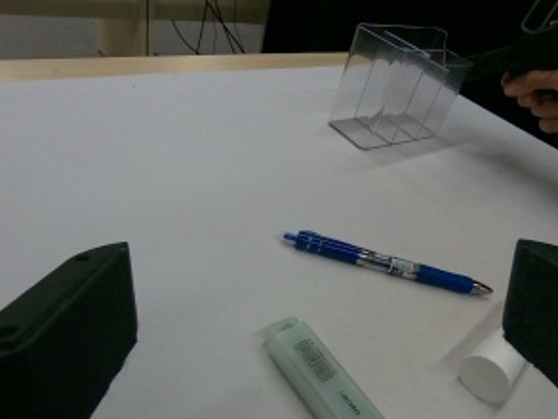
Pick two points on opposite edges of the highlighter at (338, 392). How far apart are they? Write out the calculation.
Physical span ≈ 2.5 cm
Edge pixels: (312, 415), (353, 381)
Span in the image = √((353 - 312)² + (415 - 381)²) = 53 px
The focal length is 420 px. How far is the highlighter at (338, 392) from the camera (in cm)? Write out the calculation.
Distance = focal length × physical span / span in the image = 420 × 2.5 / 53 = 19.8 cm
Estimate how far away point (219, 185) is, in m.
0.32
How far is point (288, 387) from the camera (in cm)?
20.4
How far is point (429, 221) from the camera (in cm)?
34.3
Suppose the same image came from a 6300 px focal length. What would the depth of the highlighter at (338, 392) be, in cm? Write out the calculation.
Distance = focal length × physical span / span in the image = 6300 × 2.5 / 53 = 297.2 cm
